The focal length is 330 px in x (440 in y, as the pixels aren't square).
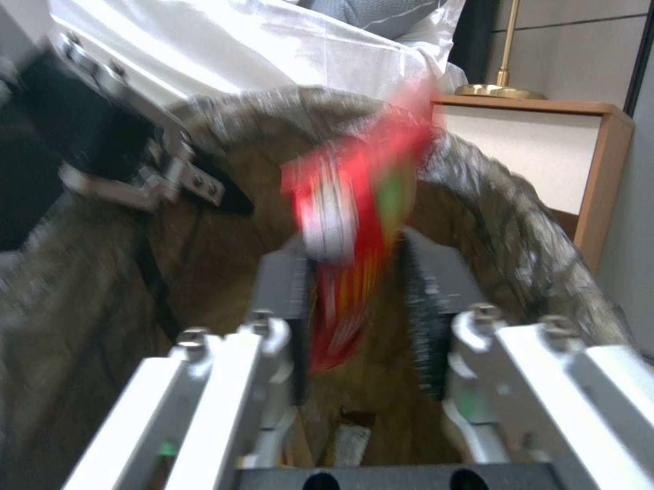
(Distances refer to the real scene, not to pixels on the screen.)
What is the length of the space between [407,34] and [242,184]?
82.9 centimetres

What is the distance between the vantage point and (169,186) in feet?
0.673

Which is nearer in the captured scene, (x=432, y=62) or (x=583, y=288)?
(x=583, y=288)

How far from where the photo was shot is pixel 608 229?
32.35 inches

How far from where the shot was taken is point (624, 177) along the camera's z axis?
2.650ft

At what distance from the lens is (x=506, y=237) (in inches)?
7.62

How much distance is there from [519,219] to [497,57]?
3.203 feet

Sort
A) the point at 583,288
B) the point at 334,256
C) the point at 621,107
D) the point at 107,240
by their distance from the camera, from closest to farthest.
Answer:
the point at 334,256 → the point at 583,288 → the point at 107,240 → the point at 621,107

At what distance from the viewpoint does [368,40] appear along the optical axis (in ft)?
2.645

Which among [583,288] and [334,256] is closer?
[334,256]

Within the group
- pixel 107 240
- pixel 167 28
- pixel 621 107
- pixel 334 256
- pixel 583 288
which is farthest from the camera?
pixel 621 107

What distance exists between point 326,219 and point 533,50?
1.088 metres

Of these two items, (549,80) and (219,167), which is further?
(549,80)

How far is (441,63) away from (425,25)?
9.5 cm

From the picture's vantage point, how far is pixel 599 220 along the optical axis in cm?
72.8

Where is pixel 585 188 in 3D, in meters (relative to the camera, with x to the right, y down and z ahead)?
(0.515, -0.084, 0.656)

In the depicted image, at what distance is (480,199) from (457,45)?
0.950 meters

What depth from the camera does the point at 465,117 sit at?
81.2 cm

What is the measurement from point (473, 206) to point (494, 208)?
15mm

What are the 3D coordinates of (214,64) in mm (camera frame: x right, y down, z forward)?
(-210, -250, 613)

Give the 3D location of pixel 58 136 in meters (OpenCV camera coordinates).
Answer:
(-0.128, -0.038, 0.156)

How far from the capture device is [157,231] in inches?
8.52

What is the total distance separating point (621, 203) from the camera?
81.6 centimetres
